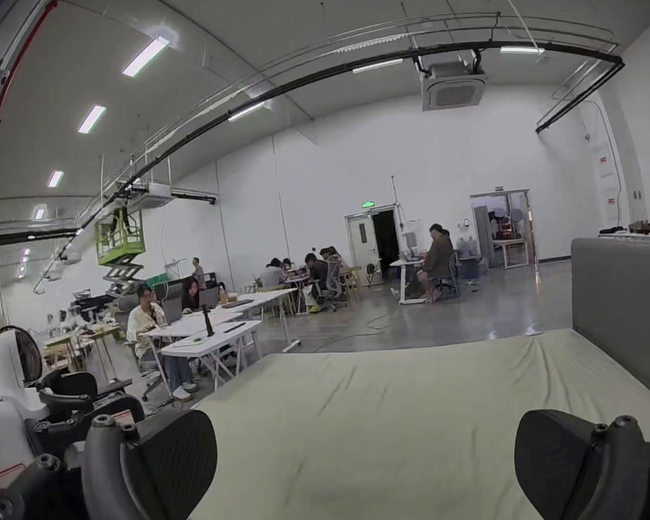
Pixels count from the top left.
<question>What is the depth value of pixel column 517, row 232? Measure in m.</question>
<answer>About 5.80 m</answer>
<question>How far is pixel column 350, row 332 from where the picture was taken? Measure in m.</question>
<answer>About 3.55 m</answer>
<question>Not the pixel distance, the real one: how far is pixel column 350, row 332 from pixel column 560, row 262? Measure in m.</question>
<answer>About 6.11 m</answer>
